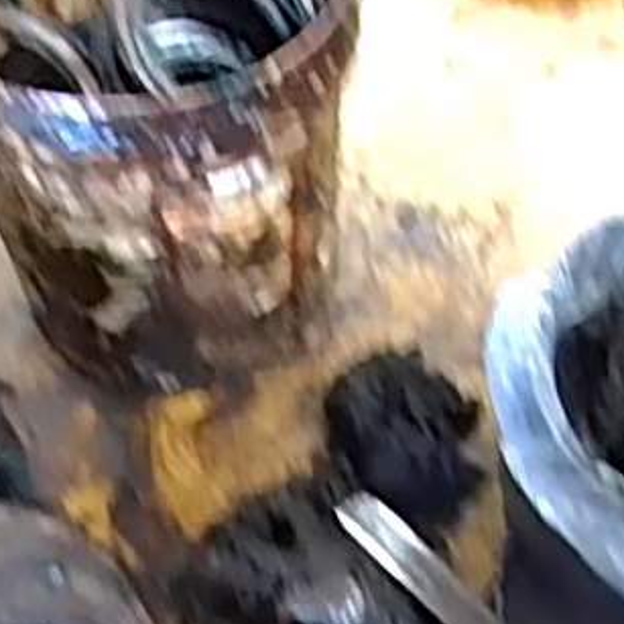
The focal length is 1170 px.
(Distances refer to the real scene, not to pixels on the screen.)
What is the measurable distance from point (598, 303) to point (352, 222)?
0.297m

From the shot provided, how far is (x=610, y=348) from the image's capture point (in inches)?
35.68

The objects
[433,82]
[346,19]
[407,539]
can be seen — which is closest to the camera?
[346,19]

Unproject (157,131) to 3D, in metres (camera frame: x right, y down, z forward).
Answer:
(-0.098, -0.115, 0.759)

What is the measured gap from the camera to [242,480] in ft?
3.228

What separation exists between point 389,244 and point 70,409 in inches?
13.18

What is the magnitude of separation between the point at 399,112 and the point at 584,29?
25.1 centimetres

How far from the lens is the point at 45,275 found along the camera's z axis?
0.934m

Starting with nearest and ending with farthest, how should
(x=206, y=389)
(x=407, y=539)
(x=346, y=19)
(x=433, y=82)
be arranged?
1. (x=346, y=19)
2. (x=407, y=539)
3. (x=206, y=389)
4. (x=433, y=82)

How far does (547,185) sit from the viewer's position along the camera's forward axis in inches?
47.12

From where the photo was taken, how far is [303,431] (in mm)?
1008

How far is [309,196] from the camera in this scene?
89.4 cm

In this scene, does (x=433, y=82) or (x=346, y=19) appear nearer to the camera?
(x=346, y=19)

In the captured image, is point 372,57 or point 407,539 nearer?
point 407,539

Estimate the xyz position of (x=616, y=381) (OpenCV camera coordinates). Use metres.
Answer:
(0.240, 0.054, 0.907)

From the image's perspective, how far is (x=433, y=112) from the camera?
124.1cm

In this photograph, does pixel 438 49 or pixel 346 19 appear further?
pixel 438 49

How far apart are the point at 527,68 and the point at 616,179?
0.171 metres

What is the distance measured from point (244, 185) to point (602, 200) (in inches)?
19.52

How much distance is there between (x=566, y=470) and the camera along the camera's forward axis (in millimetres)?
786

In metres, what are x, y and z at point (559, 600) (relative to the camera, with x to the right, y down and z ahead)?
(0.196, 0.229, 0.913)

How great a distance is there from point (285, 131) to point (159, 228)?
4.55 inches

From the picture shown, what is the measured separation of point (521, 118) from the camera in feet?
4.093
